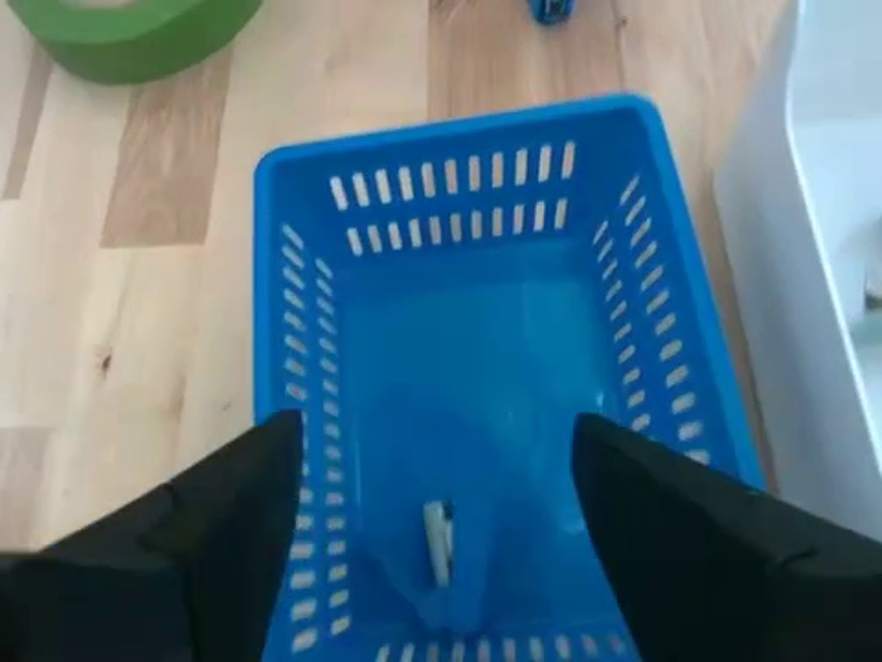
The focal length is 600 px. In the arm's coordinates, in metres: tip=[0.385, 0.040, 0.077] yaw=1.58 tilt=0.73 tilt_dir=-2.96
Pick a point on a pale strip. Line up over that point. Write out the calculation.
Pale strip: at (438, 545)
Spot straight below the gripper: (459, 486)
Offset right in the image ≈ -0.006 m
Offset up in the image ≈ -0.018 m
Image right, in the arm's axes = (cos(yaw), sin(yaw)) = (cos(1.58), sin(1.58)) = (-0.009, 1.000)
Image up, in the arm's axes = (-sin(yaw), cos(yaw)) = (-1.000, -0.009)
Move = offset right * image right + offset up * image up = -0.006 * (-0.009, 1.000) + (-0.018) * (-1.000, -0.009) = (0.018, -0.006) m
Goal = tip + move = (0.385, 0.040) + (0.018, -0.006) = (0.403, 0.034) m
Distance to move = sqrt(0.018^2 + (-0.006)^2) = 0.019 m
Already lined up (within 0.02 m)? 0.019 < 0.02, so yes
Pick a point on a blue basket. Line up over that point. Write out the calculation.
Blue basket: at (493, 350)
Spot straight below the gripper: (459, 486)
Offset right in the image ≈ 0.013 m
Offset up in the image ≈ 0.044 m
Image right, in the arm's axes = (cos(yaw), sin(yaw)) = (cos(1.58), sin(1.58)) = (-0.009, 1.000)
Image up, in the arm's axes = (-sin(yaw), cos(yaw)) = (-1.000, -0.009)
Move = offset right * image right + offset up * image up = 0.013 * (-0.009, 1.000) + 0.044 * (-1.000, -0.009) = (-0.044, 0.013) m
Goal = tip + move = (0.385, 0.040) + (-0.044, 0.013) = (0.341, 0.053) m
Distance to move = sqrt((-0.044)^2 + 0.013^2) = 0.046 m
Already lined up (within 0.02 m)? 0.046 >= 0.02, so no
